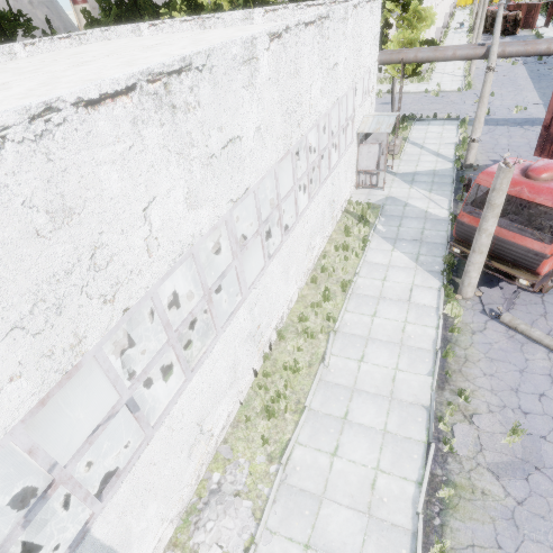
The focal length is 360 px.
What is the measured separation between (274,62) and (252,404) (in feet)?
28.3

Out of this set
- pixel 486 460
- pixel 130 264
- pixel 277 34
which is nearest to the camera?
pixel 130 264

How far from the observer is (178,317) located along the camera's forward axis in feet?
42.1

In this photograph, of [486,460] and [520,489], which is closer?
[520,489]

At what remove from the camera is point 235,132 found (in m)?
7.51

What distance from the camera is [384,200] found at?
1840 centimetres

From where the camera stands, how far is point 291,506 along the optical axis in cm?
763

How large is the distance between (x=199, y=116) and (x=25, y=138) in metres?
3.18

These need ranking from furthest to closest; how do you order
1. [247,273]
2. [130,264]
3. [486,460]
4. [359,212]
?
[359,212], [247,273], [486,460], [130,264]

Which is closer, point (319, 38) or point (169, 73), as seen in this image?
point (169, 73)

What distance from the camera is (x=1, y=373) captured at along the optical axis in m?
3.78

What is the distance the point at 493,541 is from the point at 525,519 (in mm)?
841

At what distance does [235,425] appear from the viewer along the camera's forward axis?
9.32 meters

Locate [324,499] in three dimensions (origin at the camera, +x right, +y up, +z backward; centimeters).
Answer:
(104, -491, -766)

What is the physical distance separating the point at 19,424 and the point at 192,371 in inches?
139

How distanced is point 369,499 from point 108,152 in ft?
26.9

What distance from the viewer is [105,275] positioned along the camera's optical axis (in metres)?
4.90

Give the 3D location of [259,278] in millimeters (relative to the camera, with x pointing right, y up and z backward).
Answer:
(-482, -62, -9783)

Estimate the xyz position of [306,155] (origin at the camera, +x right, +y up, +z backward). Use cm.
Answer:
(96, 392, -1199)

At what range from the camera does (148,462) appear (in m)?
6.34

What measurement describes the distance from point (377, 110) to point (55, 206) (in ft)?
105

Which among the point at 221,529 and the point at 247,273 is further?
the point at 247,273

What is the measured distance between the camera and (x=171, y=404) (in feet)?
22.3
